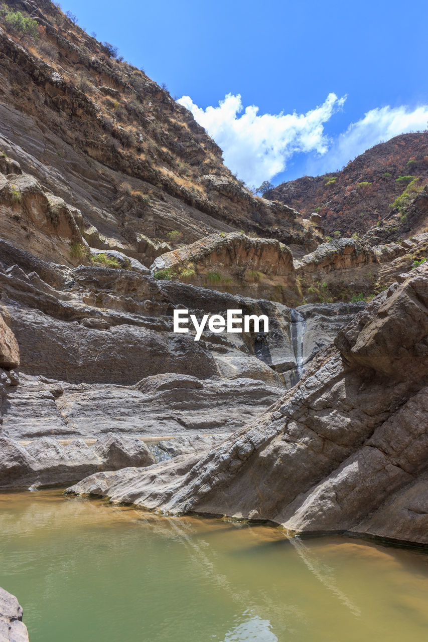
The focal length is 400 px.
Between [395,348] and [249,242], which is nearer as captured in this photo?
[395,348]

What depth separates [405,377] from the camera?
4141mm

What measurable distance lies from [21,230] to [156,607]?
47.0 feet

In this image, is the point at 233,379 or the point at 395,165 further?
the point at 395,165

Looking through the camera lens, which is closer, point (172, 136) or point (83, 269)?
point (83, 269)

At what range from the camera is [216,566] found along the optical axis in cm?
303

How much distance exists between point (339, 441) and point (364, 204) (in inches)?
2535

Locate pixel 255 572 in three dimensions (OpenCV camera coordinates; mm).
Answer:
(304, 1855, 2922)

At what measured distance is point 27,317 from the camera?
10.2 m

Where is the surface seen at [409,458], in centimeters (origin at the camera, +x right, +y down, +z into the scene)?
(190, 133, 383)

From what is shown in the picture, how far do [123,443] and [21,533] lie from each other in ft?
10.3

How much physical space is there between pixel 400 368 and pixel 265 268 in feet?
65.7

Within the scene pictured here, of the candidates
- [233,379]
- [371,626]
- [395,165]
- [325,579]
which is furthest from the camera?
[395,165]

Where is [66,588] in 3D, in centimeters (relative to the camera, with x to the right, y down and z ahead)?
(-96, 175, 258)

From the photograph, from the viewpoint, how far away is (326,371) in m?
4.66

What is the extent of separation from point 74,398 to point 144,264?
1694cm

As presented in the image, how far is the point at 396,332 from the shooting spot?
390cm

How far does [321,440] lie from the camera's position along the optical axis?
14.2 ft

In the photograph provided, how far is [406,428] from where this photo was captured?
3912mm

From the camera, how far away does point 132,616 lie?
7.32 feet

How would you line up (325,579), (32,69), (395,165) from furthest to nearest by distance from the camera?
(395,165)
(32,69)
(325,579)

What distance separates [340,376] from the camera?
14.9ft

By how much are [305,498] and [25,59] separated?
116ft
